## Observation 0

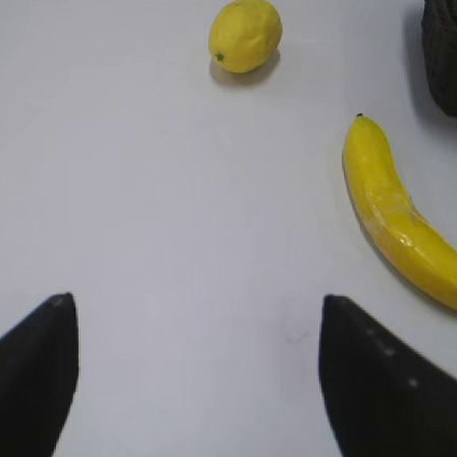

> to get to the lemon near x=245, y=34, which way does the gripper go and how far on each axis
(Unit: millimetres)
right 45; up 53; forward 370
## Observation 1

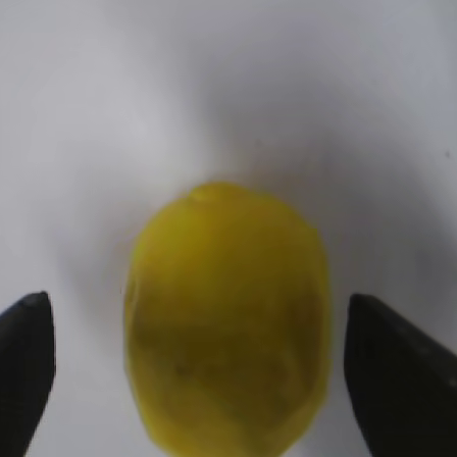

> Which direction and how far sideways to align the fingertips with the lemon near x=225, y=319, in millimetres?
right 6
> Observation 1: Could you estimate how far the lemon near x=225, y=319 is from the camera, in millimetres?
107
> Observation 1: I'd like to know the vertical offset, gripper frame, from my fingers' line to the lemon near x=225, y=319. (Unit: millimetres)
up 10
